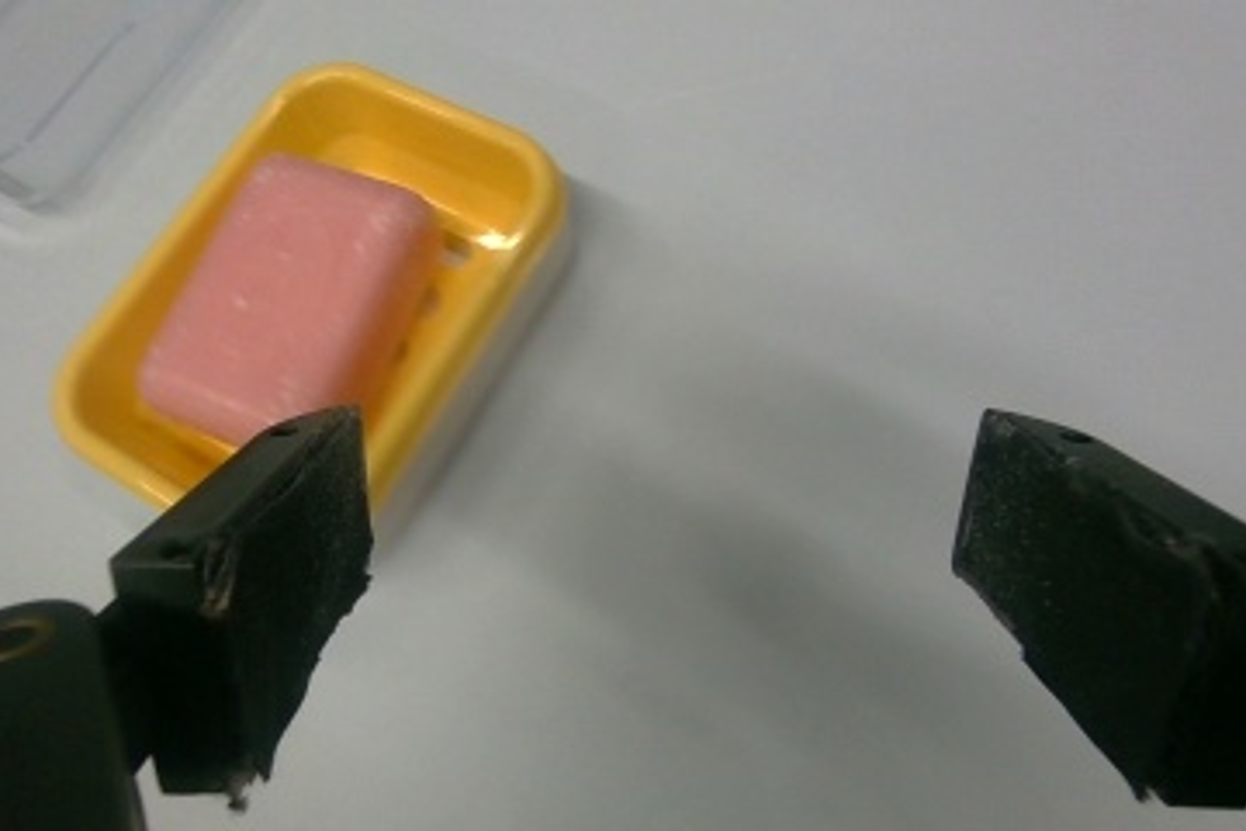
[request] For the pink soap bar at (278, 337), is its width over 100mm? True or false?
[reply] false
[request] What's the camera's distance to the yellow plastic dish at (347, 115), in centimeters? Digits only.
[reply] 22
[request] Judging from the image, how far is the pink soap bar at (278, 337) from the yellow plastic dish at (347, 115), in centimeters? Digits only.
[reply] 8
